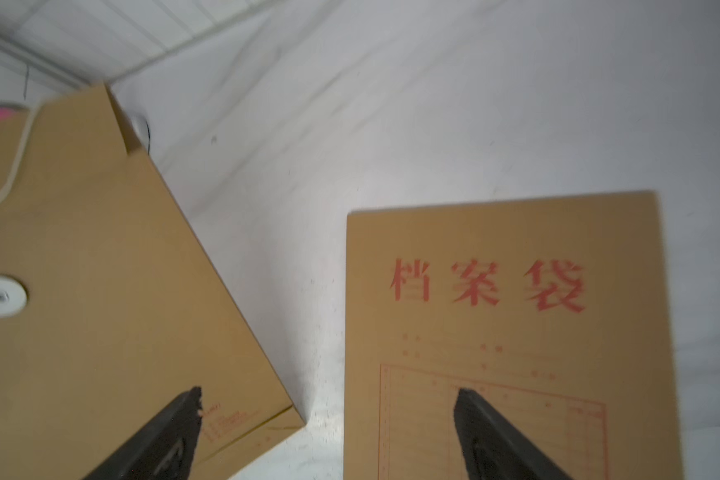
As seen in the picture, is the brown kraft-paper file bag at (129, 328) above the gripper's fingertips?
Yes.

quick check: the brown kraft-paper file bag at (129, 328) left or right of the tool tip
Hmm, left.

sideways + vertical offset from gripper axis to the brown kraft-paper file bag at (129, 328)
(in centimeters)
Shift 15.3 centimetres left and 5.8 centimetres down.

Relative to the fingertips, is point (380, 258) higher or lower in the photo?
In the photo, point (380, 258) appears higher than the fingertips.

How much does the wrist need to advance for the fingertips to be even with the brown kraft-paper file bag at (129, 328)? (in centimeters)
About 10.0 centimetres along the axis.

